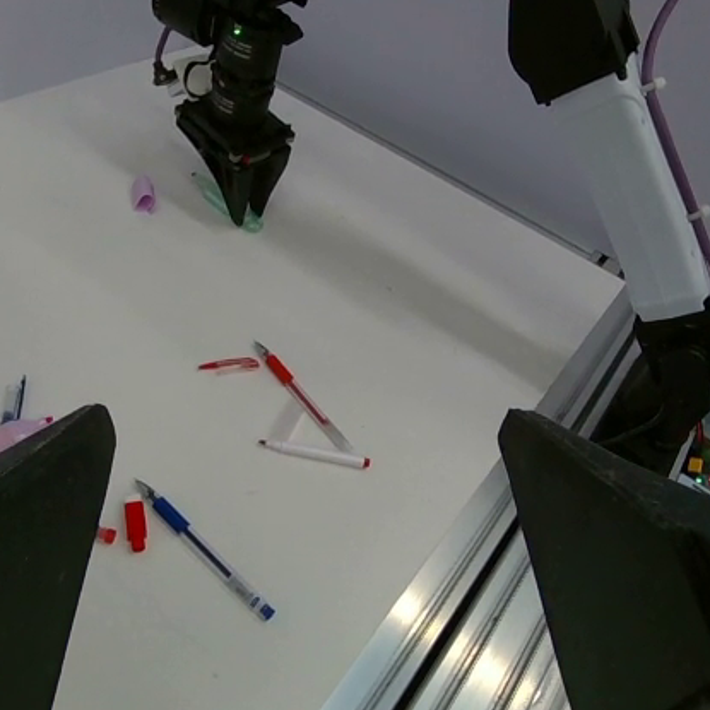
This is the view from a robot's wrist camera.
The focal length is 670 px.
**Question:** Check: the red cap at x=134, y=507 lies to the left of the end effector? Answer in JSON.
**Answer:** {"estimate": true}

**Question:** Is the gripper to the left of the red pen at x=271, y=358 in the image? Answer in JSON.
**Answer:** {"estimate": false}

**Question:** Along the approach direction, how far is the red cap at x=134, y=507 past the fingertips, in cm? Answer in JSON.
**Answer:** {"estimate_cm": 12.6}

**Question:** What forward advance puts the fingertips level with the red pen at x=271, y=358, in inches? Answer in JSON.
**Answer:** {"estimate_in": 11.1}

